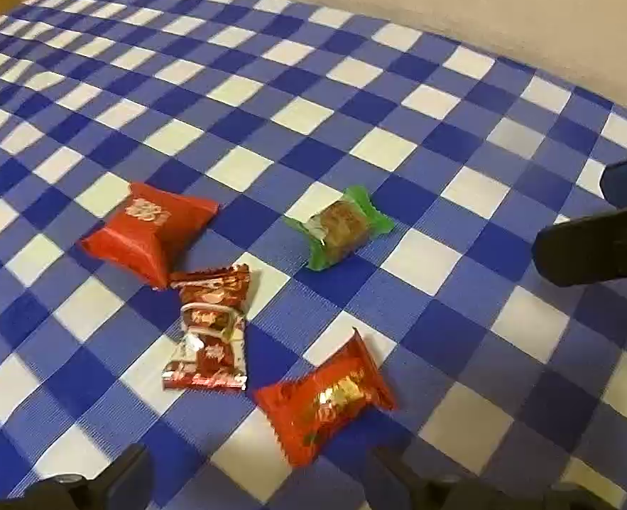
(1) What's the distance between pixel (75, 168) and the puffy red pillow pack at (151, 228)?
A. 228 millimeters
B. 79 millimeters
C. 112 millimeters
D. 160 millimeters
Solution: C
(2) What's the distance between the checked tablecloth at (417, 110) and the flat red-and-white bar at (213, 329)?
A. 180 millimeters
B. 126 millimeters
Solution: A
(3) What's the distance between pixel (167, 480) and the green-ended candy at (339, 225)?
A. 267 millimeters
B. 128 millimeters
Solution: B
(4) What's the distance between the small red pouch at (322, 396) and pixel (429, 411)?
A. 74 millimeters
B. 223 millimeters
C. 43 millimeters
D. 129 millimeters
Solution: C
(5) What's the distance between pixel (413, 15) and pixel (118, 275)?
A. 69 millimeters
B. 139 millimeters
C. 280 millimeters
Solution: C
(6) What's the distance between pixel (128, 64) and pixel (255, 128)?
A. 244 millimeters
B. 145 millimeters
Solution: B
